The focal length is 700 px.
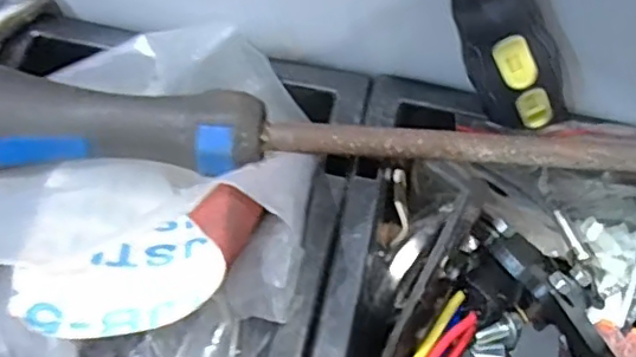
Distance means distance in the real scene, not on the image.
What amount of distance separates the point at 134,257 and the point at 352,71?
0.091 meters

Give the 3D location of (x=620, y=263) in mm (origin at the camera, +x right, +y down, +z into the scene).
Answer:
(113, 32, 253)

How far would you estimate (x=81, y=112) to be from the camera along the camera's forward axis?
7.77 inches

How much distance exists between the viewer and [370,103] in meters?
0.223

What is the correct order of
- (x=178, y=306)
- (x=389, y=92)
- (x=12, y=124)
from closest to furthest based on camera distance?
(x=178, y=306) → (x=12, y=124) → (x=389, y=92)

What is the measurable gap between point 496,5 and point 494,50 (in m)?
0.015

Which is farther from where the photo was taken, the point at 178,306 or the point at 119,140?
the point at 119,140

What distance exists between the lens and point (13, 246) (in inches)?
6.96

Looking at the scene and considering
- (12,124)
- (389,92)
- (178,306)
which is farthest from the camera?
(389,92)

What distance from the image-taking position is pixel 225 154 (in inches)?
7.61

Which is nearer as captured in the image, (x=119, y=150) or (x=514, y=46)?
(x=514, y=46)

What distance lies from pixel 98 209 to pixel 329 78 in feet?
0.269

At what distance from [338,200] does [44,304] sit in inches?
3.29

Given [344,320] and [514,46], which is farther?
[344,320]

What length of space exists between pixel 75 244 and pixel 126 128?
34mm

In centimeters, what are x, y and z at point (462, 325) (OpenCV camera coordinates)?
(5.0, 5.1, 23.8)

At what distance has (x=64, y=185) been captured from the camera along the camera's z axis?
206mm

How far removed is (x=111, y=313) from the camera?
0.169m

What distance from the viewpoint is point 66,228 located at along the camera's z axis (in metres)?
0.192

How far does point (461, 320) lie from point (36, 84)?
0.497 feet

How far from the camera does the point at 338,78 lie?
0.754 ft

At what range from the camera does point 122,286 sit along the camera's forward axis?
0.588 ft

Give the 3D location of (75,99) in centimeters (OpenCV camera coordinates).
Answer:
(-6.6, -2.2, 19.8)
